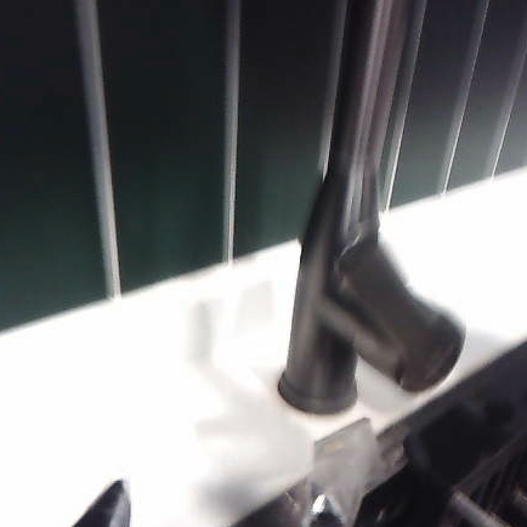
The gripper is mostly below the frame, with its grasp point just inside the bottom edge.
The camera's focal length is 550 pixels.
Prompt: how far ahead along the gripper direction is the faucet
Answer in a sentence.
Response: The along-axis distance from the fingertips to the faucet works out to 15.4cm.

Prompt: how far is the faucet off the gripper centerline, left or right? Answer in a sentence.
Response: Lining my fingers up with the faucet takes a sideways move of 4.9cm right.

